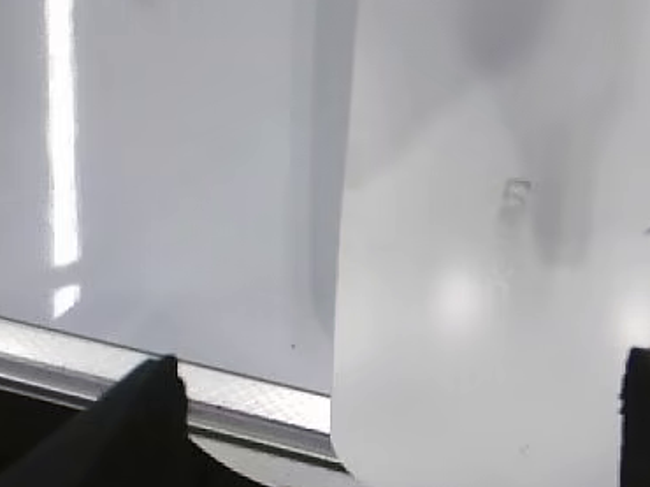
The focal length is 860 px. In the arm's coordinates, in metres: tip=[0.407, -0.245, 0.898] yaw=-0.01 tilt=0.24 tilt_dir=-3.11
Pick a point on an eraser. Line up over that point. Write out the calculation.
Eraser: at (543, 190)
Spot straight below the gripper: (443, 284)
Offset right in the picture: about 0.017 m
Offset up in the picture: about 0.019 m
Picture right, in the arm's axes = (cos(yaw), sin(yaw)) = (cos(-0.01), sin(-0.01)) = (1.000, -0.010)
Picture up, in the arm's axes = (-sin(yaw), cos(yaw)) = (0.010, 1.000)
Move = offset right * picture right + offset up * picture up = 0.017 * (1.000, -0.010) + 0.019 * (0.010, 1.000) = (0.017, 0.019) m
New position = tip + move = (0.407, -0.245) + (0.017, 0.019) = (0.424, -0.226) m
Length of the move = sqrt(0.017^2 + 0.019^2) = 0.025 m
Lined up to begin with (within 0.02 m)? 0.025 >= 0.02, so no
